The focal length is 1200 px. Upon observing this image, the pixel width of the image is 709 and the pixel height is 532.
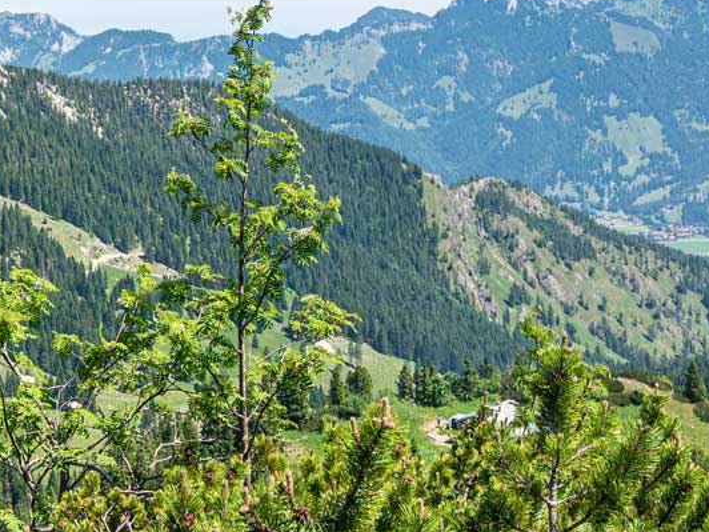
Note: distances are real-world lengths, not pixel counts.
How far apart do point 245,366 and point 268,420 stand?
0.76m

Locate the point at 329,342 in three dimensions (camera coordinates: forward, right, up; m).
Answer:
(15.74, -0.37, -0.98)

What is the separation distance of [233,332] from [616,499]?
25.8ft

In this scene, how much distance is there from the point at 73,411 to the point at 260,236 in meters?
3.14

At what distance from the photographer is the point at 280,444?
883 centimetres

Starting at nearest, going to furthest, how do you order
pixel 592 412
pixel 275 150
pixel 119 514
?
1. pixel 592 412
2. pixel 119 514
3. pixel 275 150

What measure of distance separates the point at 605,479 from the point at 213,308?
24.5ft

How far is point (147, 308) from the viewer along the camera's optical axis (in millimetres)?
14856

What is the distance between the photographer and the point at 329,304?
624 inches

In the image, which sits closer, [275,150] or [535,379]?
[535,379]

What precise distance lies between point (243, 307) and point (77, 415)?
2467mm

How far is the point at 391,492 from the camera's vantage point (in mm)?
6031

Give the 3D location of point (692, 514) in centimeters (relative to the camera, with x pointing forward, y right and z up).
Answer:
(820, 202, -156)

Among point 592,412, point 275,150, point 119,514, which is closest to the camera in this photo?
point 592,412

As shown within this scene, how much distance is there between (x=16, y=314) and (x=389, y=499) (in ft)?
28.3

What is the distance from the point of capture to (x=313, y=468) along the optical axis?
8.00 meters

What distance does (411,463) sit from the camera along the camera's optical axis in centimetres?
904

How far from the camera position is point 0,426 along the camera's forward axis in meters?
14.3

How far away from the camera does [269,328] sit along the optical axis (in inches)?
613

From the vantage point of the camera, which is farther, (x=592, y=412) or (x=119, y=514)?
(x=119, y=514)

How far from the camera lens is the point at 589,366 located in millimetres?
8448

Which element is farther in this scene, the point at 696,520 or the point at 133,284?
the point at 133,284

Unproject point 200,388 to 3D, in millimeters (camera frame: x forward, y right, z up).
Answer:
(15087, -1941, -1546)
